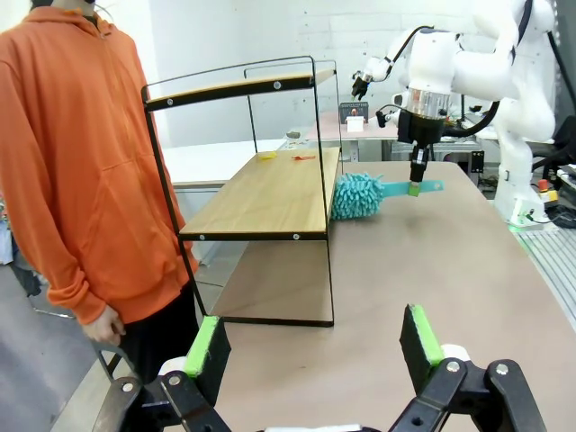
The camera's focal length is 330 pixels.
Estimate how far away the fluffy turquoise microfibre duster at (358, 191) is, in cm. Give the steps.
Physical span: about 10.2 cm
Endpoints: (358, 174), (358, 217)
Span in the image = 217 - 174 = 43 px
Depth = focal length * physical span / span in the image = 330 * 10.2 / 43 = 78.3 cm
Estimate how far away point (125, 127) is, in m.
0.58
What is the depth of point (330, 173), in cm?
57.8
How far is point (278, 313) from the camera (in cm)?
49.7
